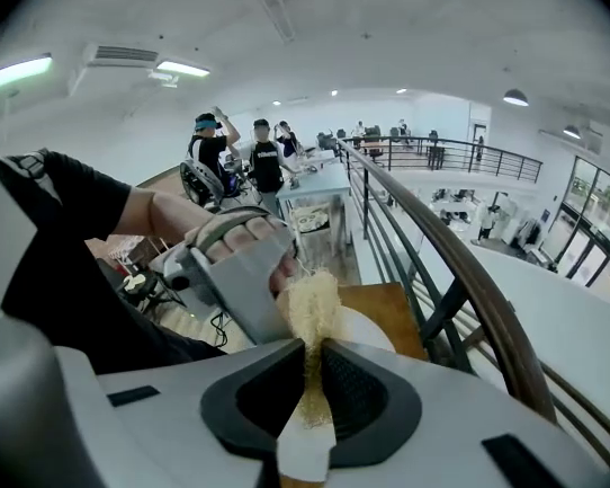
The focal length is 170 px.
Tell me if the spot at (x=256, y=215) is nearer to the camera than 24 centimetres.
Yep.
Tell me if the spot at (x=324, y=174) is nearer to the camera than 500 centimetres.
Yep.
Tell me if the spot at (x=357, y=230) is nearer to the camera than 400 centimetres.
Yep.
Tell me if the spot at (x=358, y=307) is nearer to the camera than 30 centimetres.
Nope.
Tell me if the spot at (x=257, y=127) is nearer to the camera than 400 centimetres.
Yep.
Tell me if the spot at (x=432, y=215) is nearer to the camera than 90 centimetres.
Yep.
